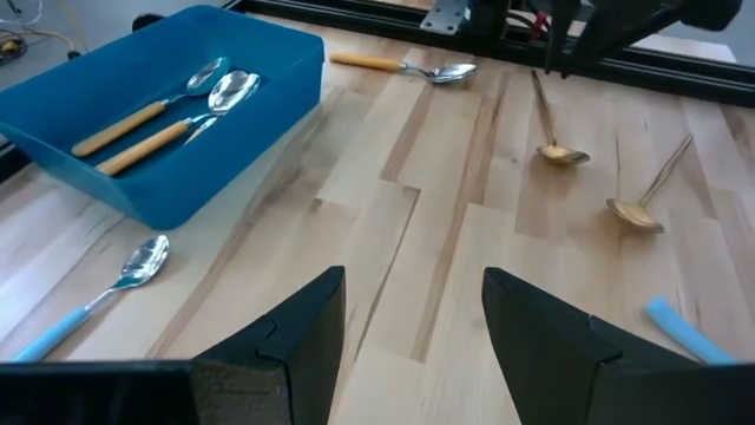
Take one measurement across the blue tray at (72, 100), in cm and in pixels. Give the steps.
Physical size ≈ 26.9 cm
Opposite edges: (53, 175), (323, 53)
Size in the image = √((323 − 53)² + (175 − 53)²) = 296 px
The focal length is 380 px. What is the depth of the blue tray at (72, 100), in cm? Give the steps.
Depth = focal length × physical size ÷ size in the image = 380 × 26.9 ÷ 296 = 34.5 cm
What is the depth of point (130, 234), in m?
0.311
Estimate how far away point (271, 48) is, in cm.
43.5
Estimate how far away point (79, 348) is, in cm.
25.0
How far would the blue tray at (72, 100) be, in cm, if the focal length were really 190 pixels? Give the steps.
Depth = focal length × physical size ÷ size in the image = 190 × 26.9 ÷ 296 = 17.3 cm
